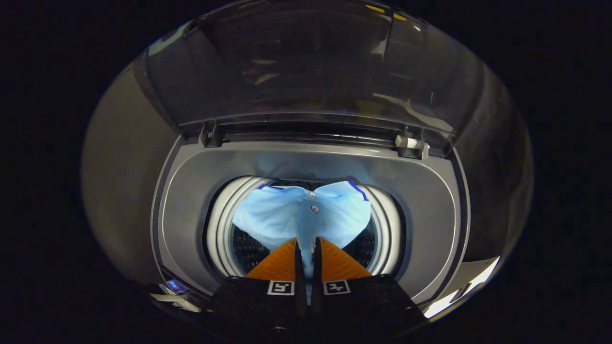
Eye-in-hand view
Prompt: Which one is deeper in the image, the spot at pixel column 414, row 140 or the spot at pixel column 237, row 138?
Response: Checking the spot at pixel column 237, row 138 against the spot at pixel column 414, row 140, the farther from the camera turns out to be the spot at pixel column 237, row 138.

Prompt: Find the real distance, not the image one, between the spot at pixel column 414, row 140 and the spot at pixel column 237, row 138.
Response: The spot at pixel column 237, row 138 lies at a distance from the spot at pixel column 414, row 140 of about 173 mm.

